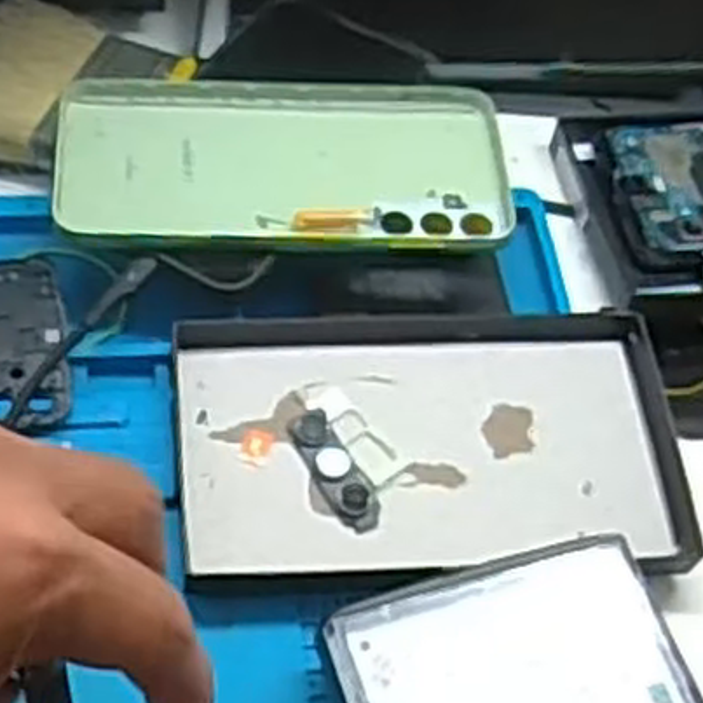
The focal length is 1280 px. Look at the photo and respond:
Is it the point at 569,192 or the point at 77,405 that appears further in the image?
the point at 569,192

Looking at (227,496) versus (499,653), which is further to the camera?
(227,496)

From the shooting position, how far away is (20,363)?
17.59 inches

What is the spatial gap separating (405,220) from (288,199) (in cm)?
4.4

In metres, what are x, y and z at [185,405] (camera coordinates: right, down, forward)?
(-0.058, 0.019, 0.443)

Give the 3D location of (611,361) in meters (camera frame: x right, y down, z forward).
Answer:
(0.095, 0.004, 0.480)

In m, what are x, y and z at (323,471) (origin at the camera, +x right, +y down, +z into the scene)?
(-0.010, 0.041, 0.434)

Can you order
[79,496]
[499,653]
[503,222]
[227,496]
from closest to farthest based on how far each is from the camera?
1. [79,496]
2. [499,653]
3. [227,496]
4. [503,222]

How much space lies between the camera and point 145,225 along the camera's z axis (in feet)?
1.507

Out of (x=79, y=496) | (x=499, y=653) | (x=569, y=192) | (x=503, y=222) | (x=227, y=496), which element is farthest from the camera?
(x=569, y=192)

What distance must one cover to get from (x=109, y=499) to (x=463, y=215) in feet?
0.790

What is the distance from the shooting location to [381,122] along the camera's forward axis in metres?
0.497

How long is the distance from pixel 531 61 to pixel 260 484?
0.735ft

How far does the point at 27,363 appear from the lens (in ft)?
1.468

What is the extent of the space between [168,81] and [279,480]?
0.567 feet

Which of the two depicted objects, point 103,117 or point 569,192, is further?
point 569,192

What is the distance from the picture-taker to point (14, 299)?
462mm

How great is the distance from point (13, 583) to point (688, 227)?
0.361 metres

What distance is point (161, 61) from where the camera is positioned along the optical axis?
52.8cm

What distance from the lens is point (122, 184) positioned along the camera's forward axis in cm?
46.7

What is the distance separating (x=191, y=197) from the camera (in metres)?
0.469

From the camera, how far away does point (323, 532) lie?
42.6 cm

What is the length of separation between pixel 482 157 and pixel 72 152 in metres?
0.154
